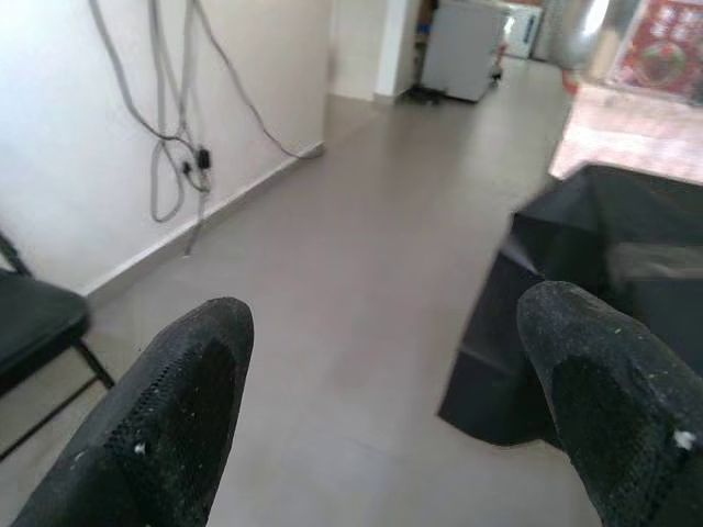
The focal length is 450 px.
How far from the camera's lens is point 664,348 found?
0.070 metres

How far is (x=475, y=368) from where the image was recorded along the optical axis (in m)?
0.726

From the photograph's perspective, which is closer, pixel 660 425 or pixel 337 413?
pixel 660 425

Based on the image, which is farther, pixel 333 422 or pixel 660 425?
pixel 333 422

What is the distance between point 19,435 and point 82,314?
367 mm

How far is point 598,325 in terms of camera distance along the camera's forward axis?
0.078 meters

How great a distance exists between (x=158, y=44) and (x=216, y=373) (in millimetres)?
1294

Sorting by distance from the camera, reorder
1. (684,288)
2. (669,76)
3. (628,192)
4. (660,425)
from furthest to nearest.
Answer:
(669,76) > (628,192) > (684,288) > (660,425)

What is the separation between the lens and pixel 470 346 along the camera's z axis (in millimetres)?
718

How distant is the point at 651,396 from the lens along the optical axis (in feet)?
0.205

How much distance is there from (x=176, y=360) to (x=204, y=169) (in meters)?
1.472

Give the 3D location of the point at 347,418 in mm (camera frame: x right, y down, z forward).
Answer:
(-11, 339, 975)

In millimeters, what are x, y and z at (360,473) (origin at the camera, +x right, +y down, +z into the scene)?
(16, 412, 877)

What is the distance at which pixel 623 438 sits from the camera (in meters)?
0.067

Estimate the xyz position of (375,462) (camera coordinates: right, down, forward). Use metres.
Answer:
(0.045, 0.399, 0.897)

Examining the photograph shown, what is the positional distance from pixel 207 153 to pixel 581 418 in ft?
4.853

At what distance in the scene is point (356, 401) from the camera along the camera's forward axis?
3.326 ft

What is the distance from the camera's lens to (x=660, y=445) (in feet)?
0.199

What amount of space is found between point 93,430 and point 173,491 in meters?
0.015

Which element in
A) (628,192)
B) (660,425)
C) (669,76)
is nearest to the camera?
(660,425)

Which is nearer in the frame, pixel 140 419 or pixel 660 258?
pixel 140 419

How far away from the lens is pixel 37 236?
0.998 metres

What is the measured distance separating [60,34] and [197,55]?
0.411 meters
